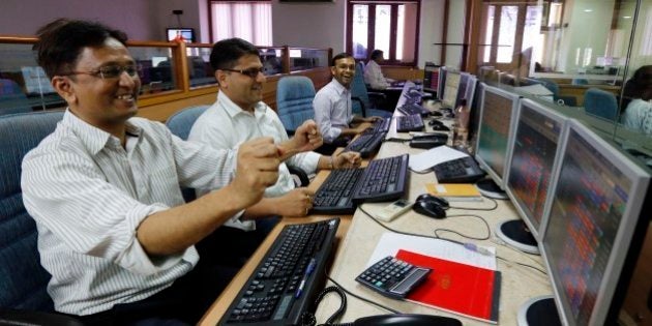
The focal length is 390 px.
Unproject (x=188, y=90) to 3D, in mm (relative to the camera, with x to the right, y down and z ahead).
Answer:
(-1003, -530, 2855)

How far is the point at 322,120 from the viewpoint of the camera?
316cm

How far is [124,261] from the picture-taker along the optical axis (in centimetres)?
84

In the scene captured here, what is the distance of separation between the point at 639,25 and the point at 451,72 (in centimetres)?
189

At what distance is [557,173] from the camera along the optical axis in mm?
849

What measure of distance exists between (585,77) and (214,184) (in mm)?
3683

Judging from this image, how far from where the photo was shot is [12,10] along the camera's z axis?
6043 mm

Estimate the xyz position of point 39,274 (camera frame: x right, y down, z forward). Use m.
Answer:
(-0.74, 0.29, 1.00)

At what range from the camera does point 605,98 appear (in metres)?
2.51

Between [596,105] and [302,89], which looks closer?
[596,105]

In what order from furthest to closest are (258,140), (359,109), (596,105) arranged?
1. (359,109)
2. (596,105)
3. (258,140)

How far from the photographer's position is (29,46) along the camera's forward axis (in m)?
1.65

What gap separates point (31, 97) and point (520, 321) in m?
1.98

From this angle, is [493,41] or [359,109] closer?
[359,109]

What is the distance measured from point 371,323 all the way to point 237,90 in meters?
1.40

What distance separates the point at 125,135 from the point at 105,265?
39 centimetres

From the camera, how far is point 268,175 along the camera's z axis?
0.78 meters

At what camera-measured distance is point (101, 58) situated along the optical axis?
3.41 feet

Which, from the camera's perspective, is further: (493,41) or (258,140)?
(493,41)

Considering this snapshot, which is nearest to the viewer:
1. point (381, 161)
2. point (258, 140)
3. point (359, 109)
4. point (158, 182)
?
point (258, 140)

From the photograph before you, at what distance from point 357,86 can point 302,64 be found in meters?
1.67

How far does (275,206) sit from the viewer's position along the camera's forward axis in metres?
1.39

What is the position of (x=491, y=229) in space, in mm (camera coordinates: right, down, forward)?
(489, 196, 1156)
